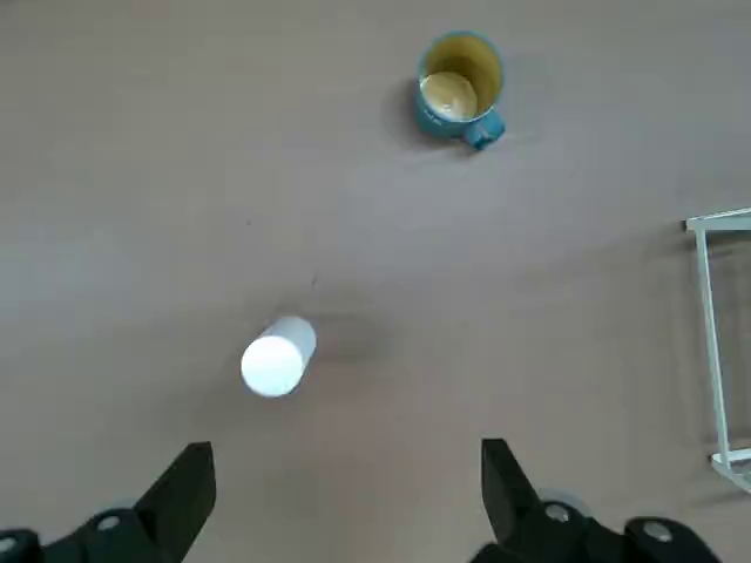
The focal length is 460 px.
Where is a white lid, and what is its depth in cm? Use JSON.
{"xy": [272, 366], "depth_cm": 42.4}
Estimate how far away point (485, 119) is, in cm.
44.0
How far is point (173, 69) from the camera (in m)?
0.505
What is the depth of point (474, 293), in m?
0.532
